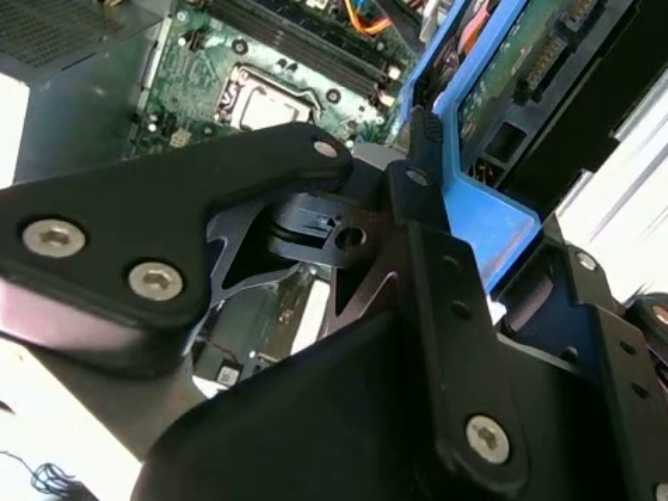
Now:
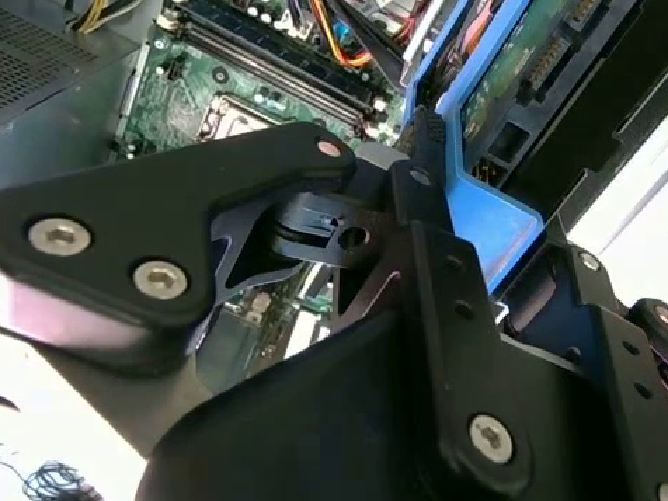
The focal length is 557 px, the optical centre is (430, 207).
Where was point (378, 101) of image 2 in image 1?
[392, 70]
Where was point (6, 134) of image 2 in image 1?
[43, 91]
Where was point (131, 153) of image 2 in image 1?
[153, 124]
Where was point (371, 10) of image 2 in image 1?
out of view
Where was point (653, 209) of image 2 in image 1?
[658, 179]
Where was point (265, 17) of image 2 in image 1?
out of view
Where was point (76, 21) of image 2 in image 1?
out of view
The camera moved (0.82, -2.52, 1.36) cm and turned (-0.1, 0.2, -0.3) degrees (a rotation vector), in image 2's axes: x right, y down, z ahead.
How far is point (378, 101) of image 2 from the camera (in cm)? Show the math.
Match in image 1: (392, 70)
Lens distortion: small
With the camera's turn undone = (392, 70) rotated by (0.1, -0.2, 0.3) degrees = (391, 69)
Parallax in y = 69 - 101 = -32 px
Pixels from centre = 69 - 207 = -138 px
Depth = (focal length · move down - pixels from centre · move ahead) / parallax = (557 · (-2.52) - (-138) · 1.36) / (-32) = (-1403.64 - (-187.68)) / (-32) = -1215.96 / (-32) = 38.0 cm
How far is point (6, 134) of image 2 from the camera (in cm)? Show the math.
Match in image 1: (43, 91)
Lens distortion: small
With the camera's turn undone = (43, 91) rotated by (0.1, -0.2, 0.3) degrees = (41, 88)
Parallax in y = 88 - 134 = -46 px
Pixels from centre = 88 - 207 = -119 px
Depth = (focal length · move down - pixels from centre · move ahead) / parallax = (557 · (-2.52) - (-119) · 1.36) / (-46) = (-1403.64 - (-161.84)) / (-46) = -1241.8 / (-46) = 27.0 cm
